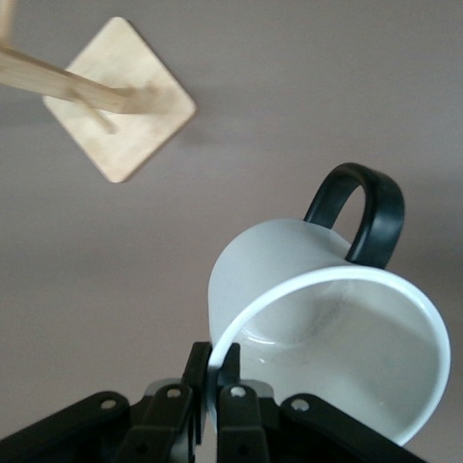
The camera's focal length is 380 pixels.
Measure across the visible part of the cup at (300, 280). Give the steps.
Real size ≈ 10.3 cm
Edge pixels: (220, 256), (444, 324)
Size in the image = √((444 - 220)² + (324 - 256)²) = 234 px
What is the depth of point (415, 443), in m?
0.54
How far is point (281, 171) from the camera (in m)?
0.49
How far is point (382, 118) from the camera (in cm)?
46.3
